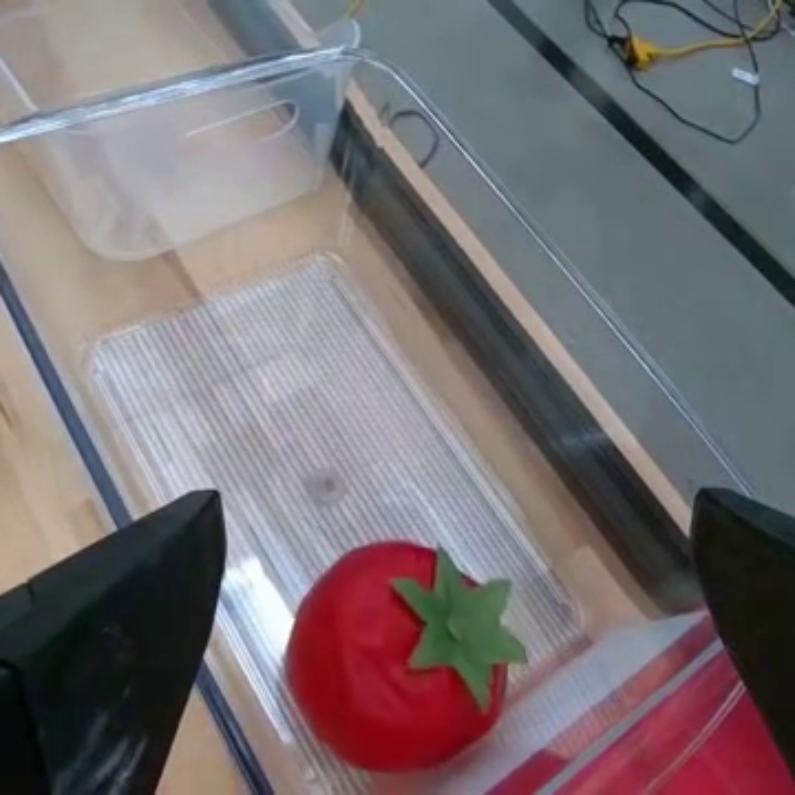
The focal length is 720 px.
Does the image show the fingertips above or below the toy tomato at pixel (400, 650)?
In the image, the fingertips are above the toy tomato at pixel (400, 650).
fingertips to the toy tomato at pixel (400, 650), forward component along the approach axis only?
About 2.7 inches, forward only.
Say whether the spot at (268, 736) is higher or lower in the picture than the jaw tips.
The spot at (268, 736) is lower in the picture.
